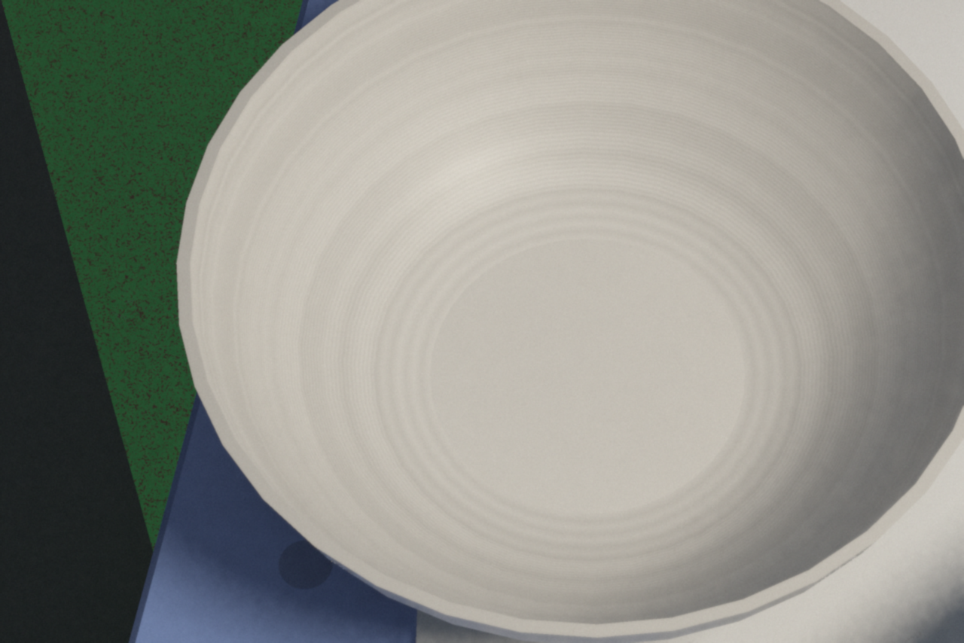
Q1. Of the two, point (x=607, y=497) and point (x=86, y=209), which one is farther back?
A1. Point (x=86, y=209).

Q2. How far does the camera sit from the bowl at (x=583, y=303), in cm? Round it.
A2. 72cm.

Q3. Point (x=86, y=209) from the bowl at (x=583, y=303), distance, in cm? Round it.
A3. 112cm.

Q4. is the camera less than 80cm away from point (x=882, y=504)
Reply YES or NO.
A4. YES.

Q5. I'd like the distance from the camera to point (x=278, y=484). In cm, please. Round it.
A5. 66cm.

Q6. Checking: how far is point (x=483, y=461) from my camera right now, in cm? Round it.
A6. 70cm.

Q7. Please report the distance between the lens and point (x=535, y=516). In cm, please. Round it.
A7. 69cm.

